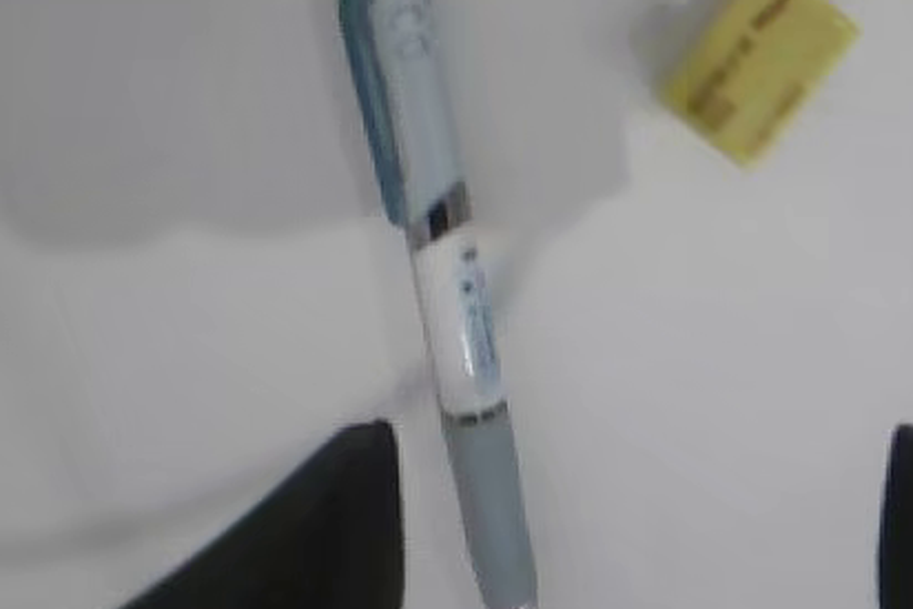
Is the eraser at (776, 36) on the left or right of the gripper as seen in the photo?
right
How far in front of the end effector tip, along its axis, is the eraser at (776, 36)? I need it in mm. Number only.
79
